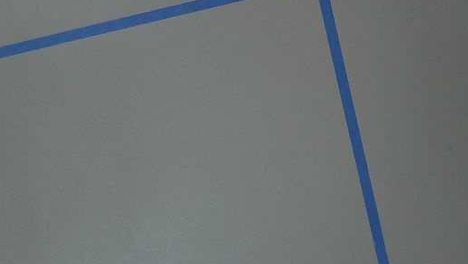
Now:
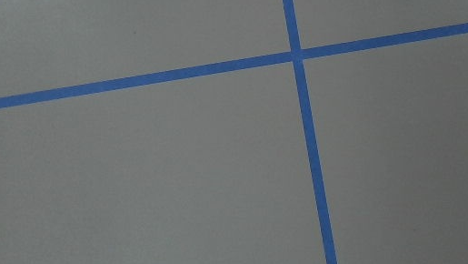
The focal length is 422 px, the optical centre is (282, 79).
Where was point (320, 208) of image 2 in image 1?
[352, 133]
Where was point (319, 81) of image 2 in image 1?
[344, 3]
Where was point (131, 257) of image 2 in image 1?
[167, 192]
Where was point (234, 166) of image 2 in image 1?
[261, 97]
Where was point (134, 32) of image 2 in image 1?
out of view
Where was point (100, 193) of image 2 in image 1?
[129, 132]
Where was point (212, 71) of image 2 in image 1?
[230, 0]
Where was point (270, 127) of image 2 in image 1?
[295, 55]
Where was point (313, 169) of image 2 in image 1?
[343, 95]
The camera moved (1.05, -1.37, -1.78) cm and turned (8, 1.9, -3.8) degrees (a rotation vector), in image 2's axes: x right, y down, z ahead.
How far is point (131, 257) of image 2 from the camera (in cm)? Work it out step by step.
Match in image 1: (167, 192)
Lens distortion: small
Corrected for the turn = (167, 192) rotated by (-8, -1.9, 3.8) degrees = (136, 251)
Parallax in y = 251 - 257 = -6 px, too small to triangulate
Estimated depth ≈ 39.7 cm
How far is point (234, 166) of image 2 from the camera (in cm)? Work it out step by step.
Match in image 1: (261, 97)
Lens distortion: small
Corrected for the turn = (261, 97) rotated by (-8, -1.9, 3.8) degrees = (243, 155)
Parallax in y = 155 - 166 = -11 px
Pixels from centre = 155 - 79 = 76 px
Depth = (focal length · move down - pixels from centre · move ahead) / parallax = (422 · (-1.37) - 76 · (-1.78)) / (-11) = (-578.14 - (-135.28)) / (-11) = -442.86 / (-11) = 40.3 cm
